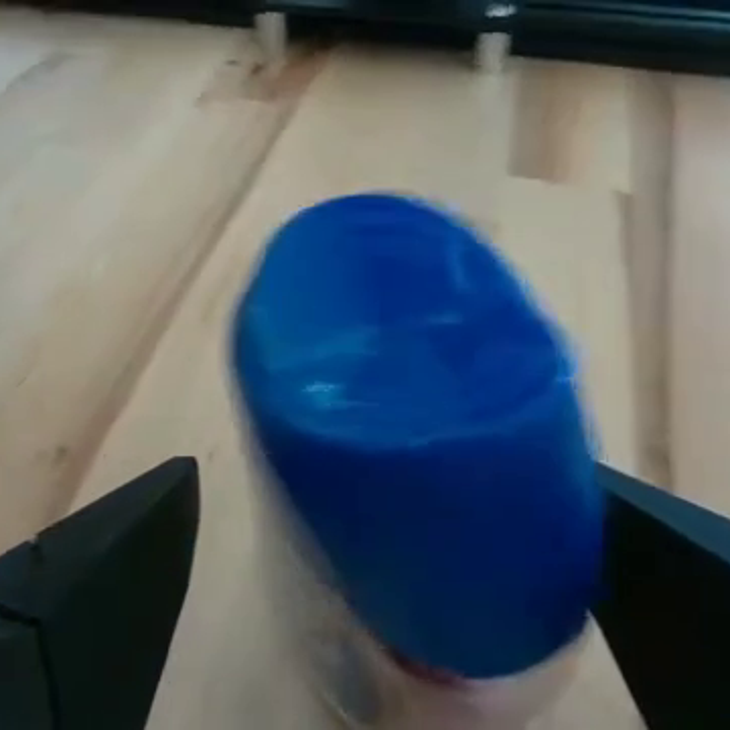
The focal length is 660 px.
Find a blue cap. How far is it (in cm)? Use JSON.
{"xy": [404, 368], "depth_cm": 7.6}
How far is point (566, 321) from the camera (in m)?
0.201
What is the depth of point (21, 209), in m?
0.243
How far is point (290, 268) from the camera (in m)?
0.082
